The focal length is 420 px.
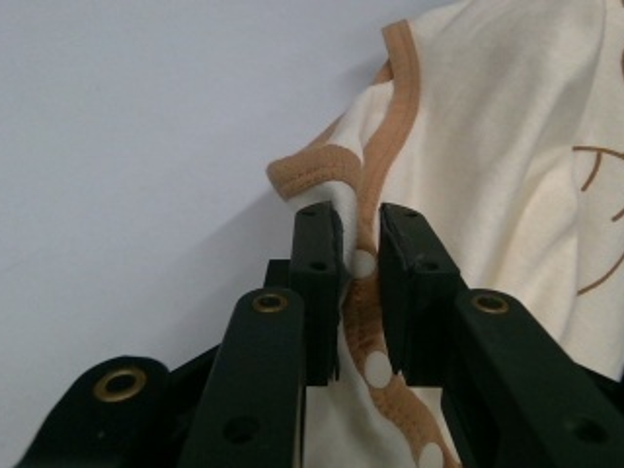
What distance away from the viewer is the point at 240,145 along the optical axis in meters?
0.183

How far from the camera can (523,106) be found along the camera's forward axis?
15.2 centimetres

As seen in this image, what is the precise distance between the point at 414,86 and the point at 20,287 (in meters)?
0.158

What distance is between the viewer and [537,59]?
0.518 ft

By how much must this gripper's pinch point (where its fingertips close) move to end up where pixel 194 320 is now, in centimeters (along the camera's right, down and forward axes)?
(-5.2, 2.6, 2.8)

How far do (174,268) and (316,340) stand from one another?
0.273 feet

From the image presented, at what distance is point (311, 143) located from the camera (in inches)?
7.23

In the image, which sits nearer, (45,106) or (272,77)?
(45,106)

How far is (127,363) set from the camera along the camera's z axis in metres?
0.064

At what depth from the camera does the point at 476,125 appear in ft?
0.516

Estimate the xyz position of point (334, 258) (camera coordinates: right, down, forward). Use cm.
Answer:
(0.5, 0.5, 8.5)

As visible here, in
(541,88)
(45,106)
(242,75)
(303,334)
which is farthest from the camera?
(242,75)

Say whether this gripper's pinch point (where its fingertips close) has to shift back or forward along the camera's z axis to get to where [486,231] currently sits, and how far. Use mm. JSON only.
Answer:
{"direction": "forward", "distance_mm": 21}

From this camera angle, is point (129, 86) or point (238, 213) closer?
point (238, 213)

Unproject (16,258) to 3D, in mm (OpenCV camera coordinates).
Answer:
(-98, 8, 143)

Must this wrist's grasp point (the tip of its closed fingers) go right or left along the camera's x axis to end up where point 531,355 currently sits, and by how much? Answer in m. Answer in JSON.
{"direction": "right", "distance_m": 0.018}

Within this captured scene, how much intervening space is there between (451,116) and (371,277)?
0.288 feet

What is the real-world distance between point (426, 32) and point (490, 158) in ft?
0.232

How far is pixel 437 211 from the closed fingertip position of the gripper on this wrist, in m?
0.047

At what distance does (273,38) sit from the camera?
0.752 feet

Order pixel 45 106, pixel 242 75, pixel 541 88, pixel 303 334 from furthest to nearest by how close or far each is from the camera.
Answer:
pixel 242 75
pixel 45 106
pixel 541 88
pixel 303 334

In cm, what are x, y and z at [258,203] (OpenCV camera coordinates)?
(-2.1, -1.2, 16.8)

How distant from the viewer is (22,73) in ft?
0.626

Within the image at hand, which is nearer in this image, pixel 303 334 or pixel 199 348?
pixel 303 334

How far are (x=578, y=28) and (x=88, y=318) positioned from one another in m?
0.208

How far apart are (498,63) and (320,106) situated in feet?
0.264

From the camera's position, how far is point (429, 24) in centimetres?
18.2
